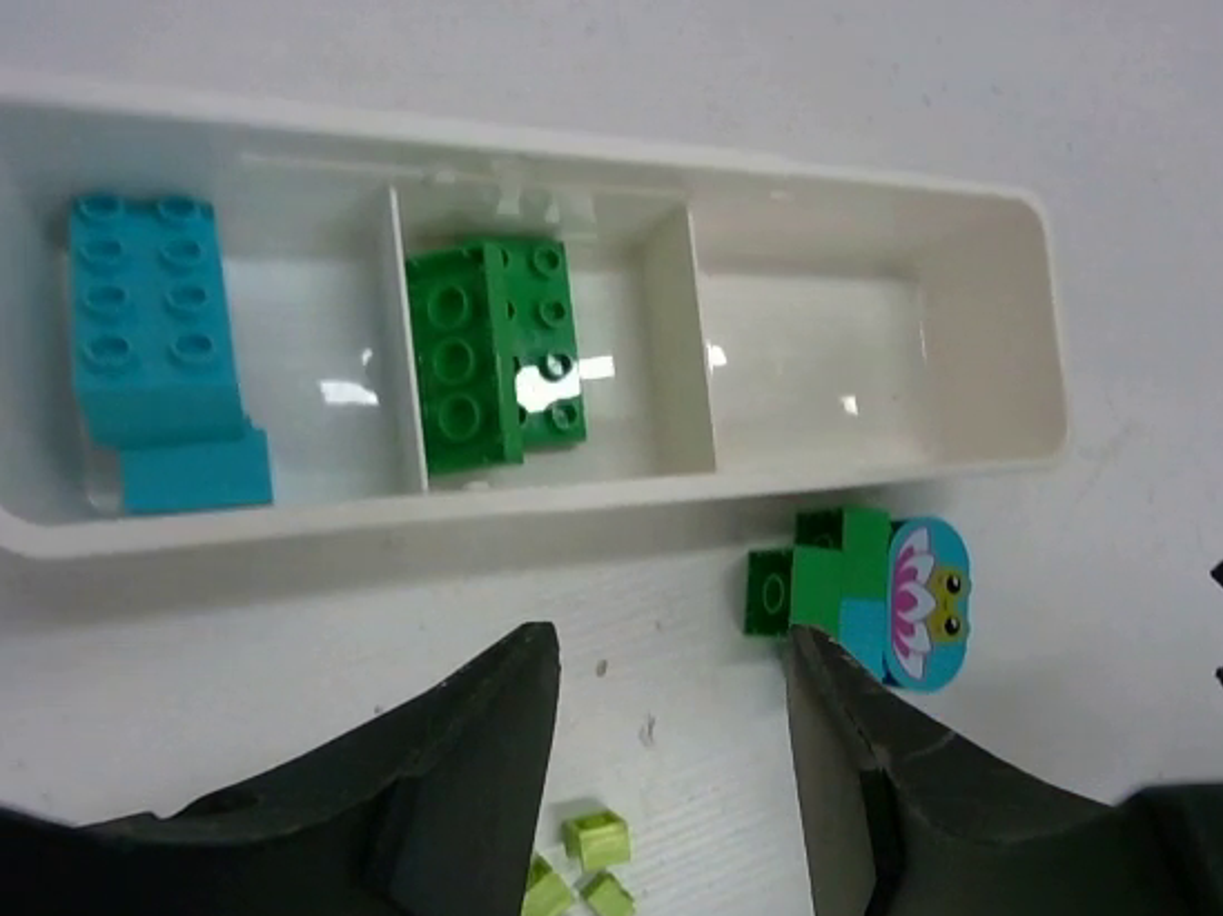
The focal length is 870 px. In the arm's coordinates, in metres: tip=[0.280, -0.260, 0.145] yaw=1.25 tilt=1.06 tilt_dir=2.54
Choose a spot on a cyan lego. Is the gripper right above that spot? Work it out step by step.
Cyan lego: pixel (150, 339)
Where the gripper would land: (506, 640)
Error right in the image: about -0.092 m
Error up in the image: about 0.068 m
Image right, in the arm's axes = (cos(yaw), sin(yaw)) = (cos(1.25), sin(1.25)) = (0.315, 0.949)
Image up, in the arm's axes = (-sin(yaw), cos(yaw)) = (-0.949, 0.315)
Move = error right * image right + error up * image up = -0.092 * (0.315, 0.949) + 0.068 * (-0.949, 0.315) = (-0.094, -0.066) m
New position = tip + move = (0.280, -0.260) + (-0.094, -0.066) = (0.186, -0.326) m
Length of the move = sqrt((-0.094)^2 + (-0.066)^2) = 0.115 m
Lined up (within 0.02 m)? 0.115 >= 0.02, so no
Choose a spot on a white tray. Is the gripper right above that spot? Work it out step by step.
White tray: pixel (794, 328)
Where the gripper would land: (506, 640)
Error right in the image: about 0.104 m
Error up in the image: about 0.114 m
Image right, in the arm's axes = (cos(yaw), sin(yaw)) = (cos(1.25), sin(1.25)) = (0.315, 0.949)
Image up, in the arm's axes = (-sin(yaw), cos(yaw)) = (-0.949, 0.315)
Move = error right * image right + error up * image up = 0.104 * (0.315, 0.949) + 0.114 * (-0.949, 0.315) = (-0.075, 0.135) m
New position = tip + move = (0.280, -0.260) + (-0.075, 0.135) = (0.205, -0.125) m
Length of the move = sqrt((-0.075)^2 + 0.135^2) = 0.154 m
Lined up (within 0.02 m)? 0.154 >= 0.02, so no
